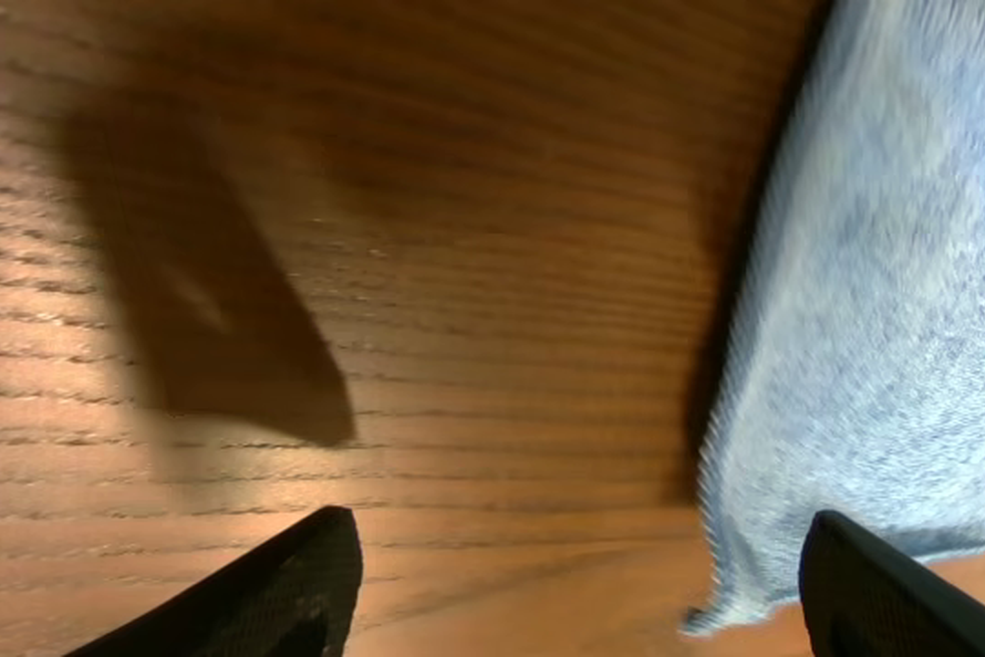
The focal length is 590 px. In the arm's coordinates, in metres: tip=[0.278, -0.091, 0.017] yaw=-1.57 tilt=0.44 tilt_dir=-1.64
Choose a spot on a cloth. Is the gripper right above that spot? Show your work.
Cloth: at (933, 409)
Spot straight below the gripper: (502, 425)
Offset right in the image ≈ 0.127 m
Offset up in the image ≈ -0.026 m (measured in the arm's xy plane; from this camera angle, the point appears above the landing spot)
Image right, in the arm's axes = (cos(yaw), sin(yaw)) = (cos(-1.57), sin(-1.57)) = (0.001, -1.000)
Image up, in the arm's axes = (-sin(yaw), cos(yaw)) = (1.000, 0.001)
Move = offset right × image right + offset up × image up = 0.127 × (0.001, -1.000) + (-0.026) × (1.000, 0.001) = (-0.026, -0.127) m
Goal = tip + move = (0.278, -0.091) + (-0.026, -0.127) = (0.252, -0.218) m
Distance to move = √((-0.026)² + (-0.127)²) = 0.130 m
Lined up (within 0.02 m)? 0.130 ≥ 0.02, so no
